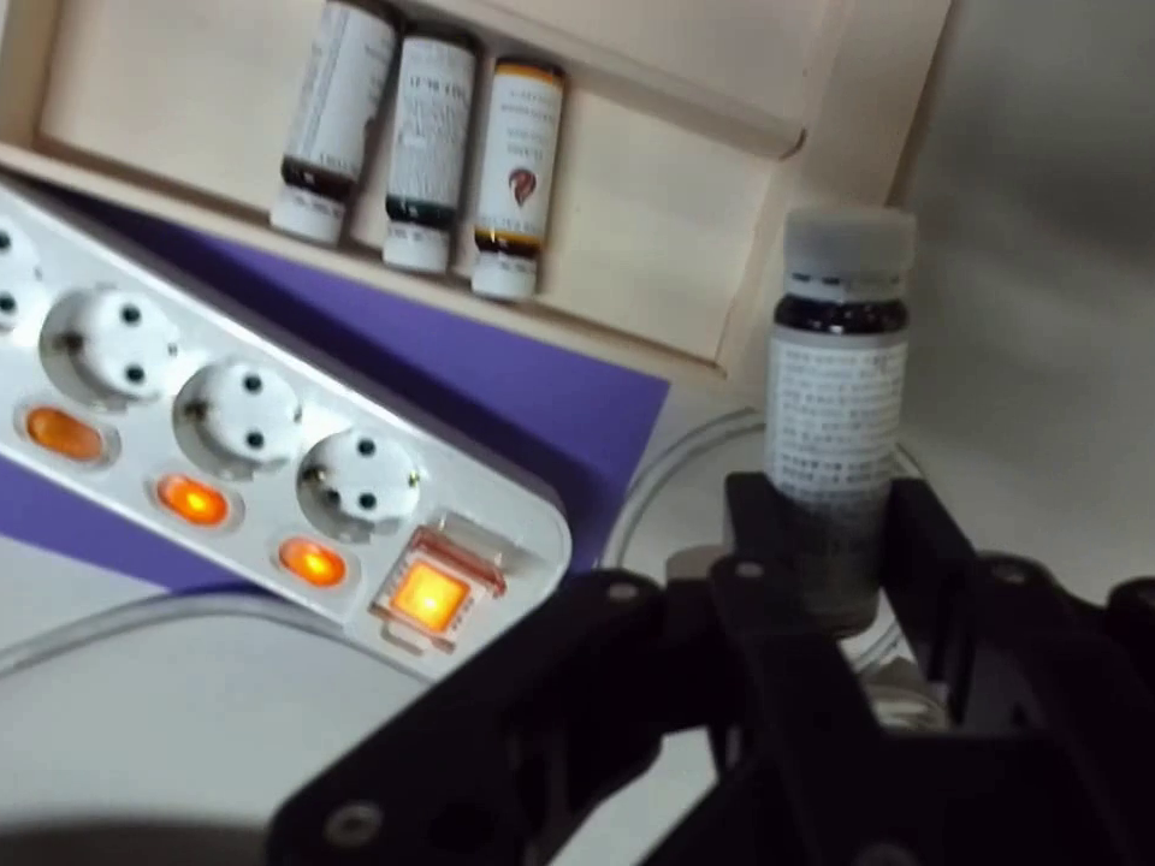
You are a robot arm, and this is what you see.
1. In image coordinates, is the small white-labelled bottle located at (526, 79) located right or left of the white power strip located at (87, 362)?
Right.
2. In the photo, does the white cap located at (504, 278) lie right or left of the white power strip located at (87, 362)?
Right.
3. Quick one: the small white-labelled bottle located at (526, 79) wider than 0.39 in?
Yes.
4. In the image, to move the small white-labelled bottle located at (526, 79) to the white cap located at (504, 278), is the direction down or up?
Down.
5. in the photo, does the small white-labelled bottle located at (526, 79) have to go down or up to get to the white power strip located at (87, 362)?
Down.
